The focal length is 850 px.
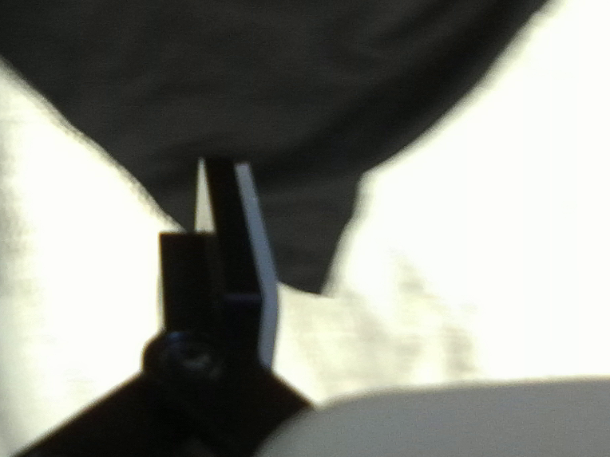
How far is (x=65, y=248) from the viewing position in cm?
36.6

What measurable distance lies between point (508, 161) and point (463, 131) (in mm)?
20

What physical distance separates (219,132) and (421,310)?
10.9 centimetres

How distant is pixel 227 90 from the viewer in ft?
1.109

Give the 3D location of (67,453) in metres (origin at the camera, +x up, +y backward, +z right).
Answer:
(-0.026, -0.097, -0.027)

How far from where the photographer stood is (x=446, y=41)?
1.081 feet

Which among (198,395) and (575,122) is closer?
(198,395)

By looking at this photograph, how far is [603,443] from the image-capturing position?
3.28 inches

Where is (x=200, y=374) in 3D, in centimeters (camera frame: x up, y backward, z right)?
(-1.7, -10.4, -1.3)

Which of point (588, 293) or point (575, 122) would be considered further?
point (588, 293)

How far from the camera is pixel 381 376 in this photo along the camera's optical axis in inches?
15.05

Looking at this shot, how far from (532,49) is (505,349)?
120 mm

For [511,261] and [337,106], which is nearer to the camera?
[337,106]

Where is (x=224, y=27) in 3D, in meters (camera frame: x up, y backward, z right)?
(0.076, -0.330, -0.030)

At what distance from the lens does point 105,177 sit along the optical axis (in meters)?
0.355

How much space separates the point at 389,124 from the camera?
1.117ft

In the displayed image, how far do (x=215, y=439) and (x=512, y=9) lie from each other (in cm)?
26.0

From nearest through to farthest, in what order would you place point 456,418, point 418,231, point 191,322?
point 456,418
point 191,322
point 418,231

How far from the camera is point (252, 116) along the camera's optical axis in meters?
0.341

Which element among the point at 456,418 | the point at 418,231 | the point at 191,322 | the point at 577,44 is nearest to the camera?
the point at 456,418

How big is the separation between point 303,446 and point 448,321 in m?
0.298

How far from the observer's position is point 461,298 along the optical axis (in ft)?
1.210
